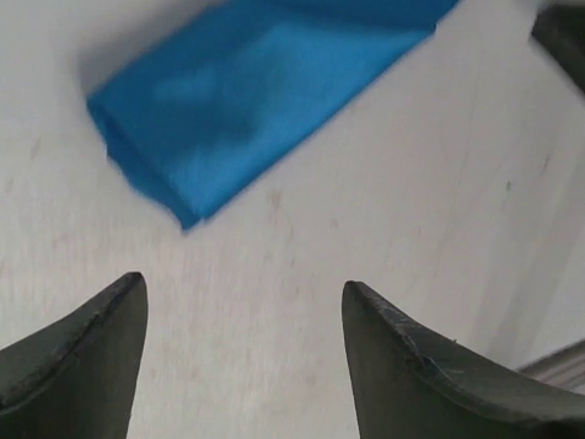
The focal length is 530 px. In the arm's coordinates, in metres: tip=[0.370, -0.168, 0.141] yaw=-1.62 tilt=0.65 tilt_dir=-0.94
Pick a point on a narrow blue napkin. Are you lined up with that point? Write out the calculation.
Narrow blue napkin: at (207, 110)
Where the gripper would land, going straight down: (115, 168)
Gap right in the picture ≈ 0.044 m
Gap up in the picture ≈ 0.021 m
Picture right, in the arm's axes = (cos(yaw), sin(yaw)) = (cos(-1.62), sin(-1.62)) = (-0.049, -0.999)
Picture up, in the arm's axes = (-sin(yaw), cos(yaw)) = (0.999, -0.049)
Move = gap right × picture right + gap up × picture up = 0.044 × (-0.049, -0.999) + 0.021 × (0.999, -0.049) = (0.019, -0.045) m
New position = tip + move = (0.370, -0.168) + (0.019, -0.045) = (0.389, -0.213) m
Distance to move = √(0.019² + (-0.045)²) = 0.049 m
Lined up (within 0.02 m)? 0.049 ≥ 0.02, so no
